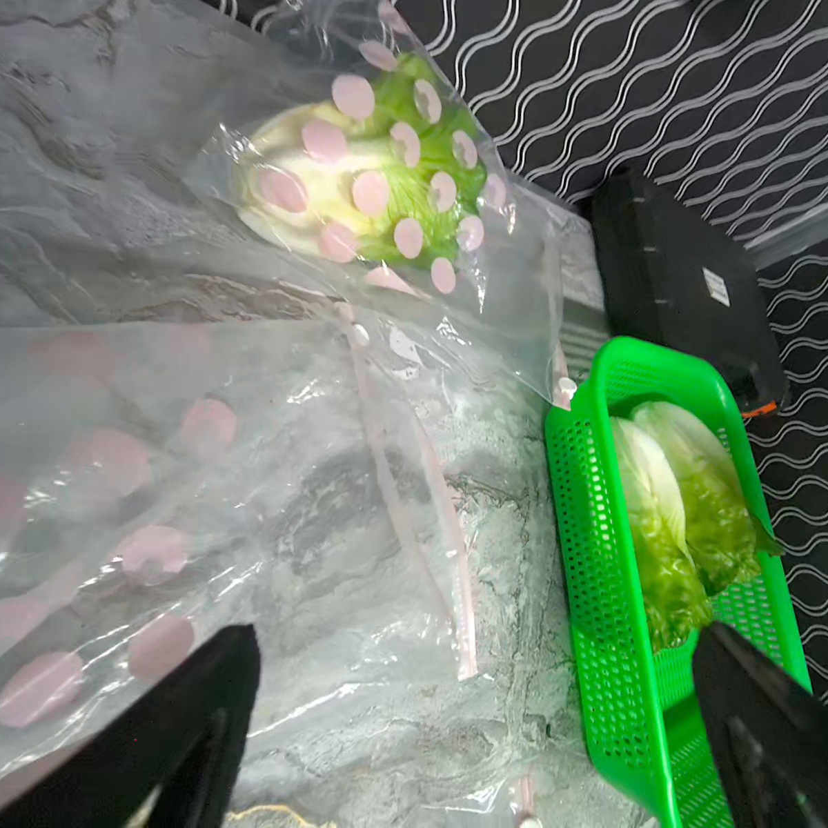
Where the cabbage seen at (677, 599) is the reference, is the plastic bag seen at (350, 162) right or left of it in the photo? left
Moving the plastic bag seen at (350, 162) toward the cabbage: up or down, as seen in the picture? down
